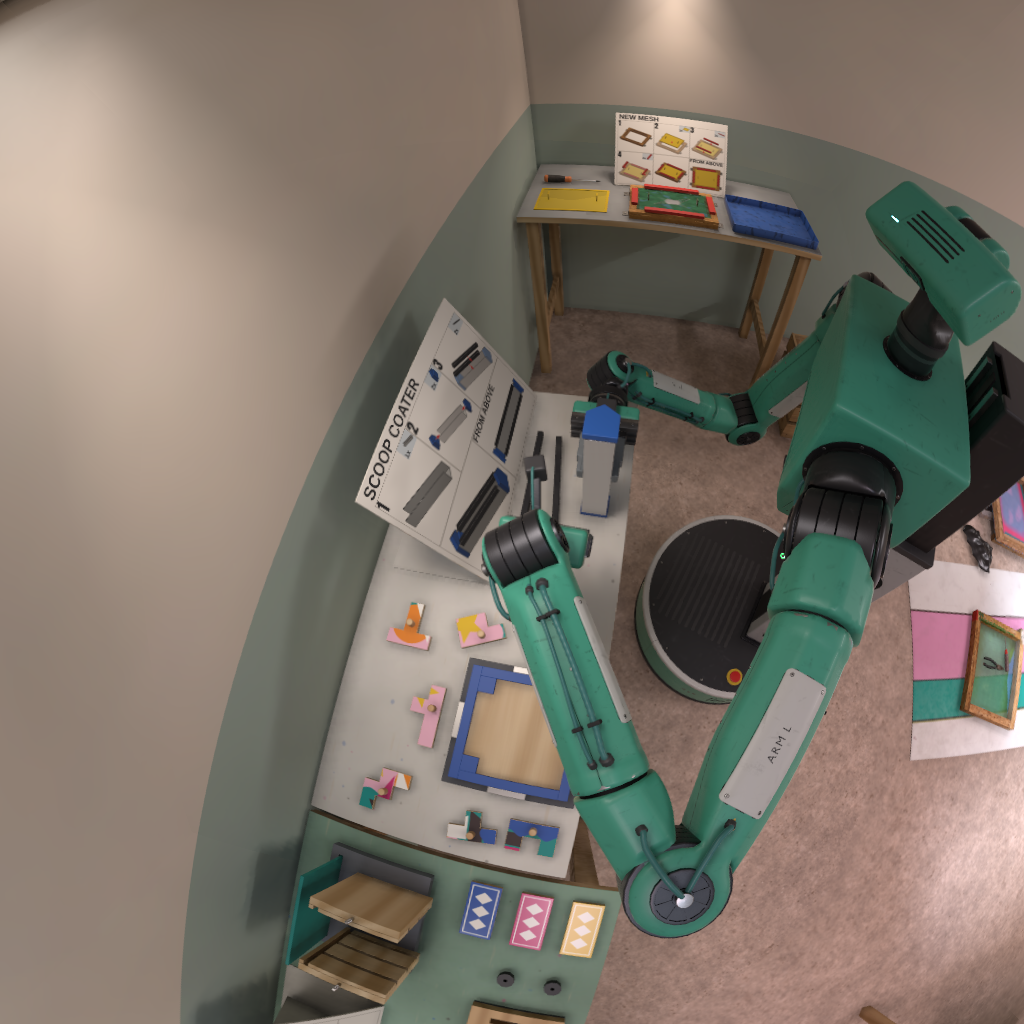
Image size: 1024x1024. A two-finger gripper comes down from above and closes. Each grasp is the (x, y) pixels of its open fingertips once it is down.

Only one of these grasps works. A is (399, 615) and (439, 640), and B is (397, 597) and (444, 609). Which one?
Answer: A

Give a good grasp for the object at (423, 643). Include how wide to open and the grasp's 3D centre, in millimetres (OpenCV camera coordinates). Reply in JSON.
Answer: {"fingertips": [[389, 620], [435, 633]], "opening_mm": 90, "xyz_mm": [-171, 197, 784]}

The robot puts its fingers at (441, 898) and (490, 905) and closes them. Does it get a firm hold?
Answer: No

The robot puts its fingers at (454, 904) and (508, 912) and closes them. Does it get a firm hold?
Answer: Yes

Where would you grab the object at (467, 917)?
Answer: [[457, 905], [504, 916]]

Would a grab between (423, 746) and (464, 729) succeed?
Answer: No

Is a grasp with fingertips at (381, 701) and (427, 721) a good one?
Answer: No

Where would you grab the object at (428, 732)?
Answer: [[405, 706], [446, 715]]

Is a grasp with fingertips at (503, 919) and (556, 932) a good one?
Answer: Yes

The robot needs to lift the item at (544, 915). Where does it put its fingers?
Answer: [[507, 917], [554, 926]]

